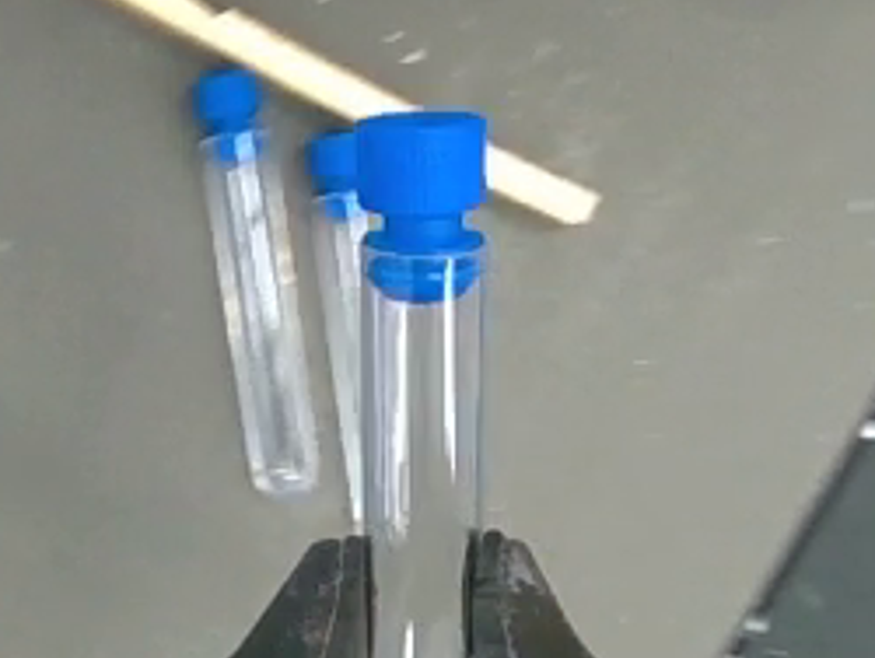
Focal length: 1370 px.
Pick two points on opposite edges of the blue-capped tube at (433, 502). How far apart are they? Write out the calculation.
True size ~ 1.2 cm
Edge pixels: (365, 502), (481, 502)
Size in pixels = 481 - 365 = 116 px
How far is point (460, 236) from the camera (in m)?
0.130
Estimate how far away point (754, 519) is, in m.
0.316
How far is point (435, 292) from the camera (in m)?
0.130
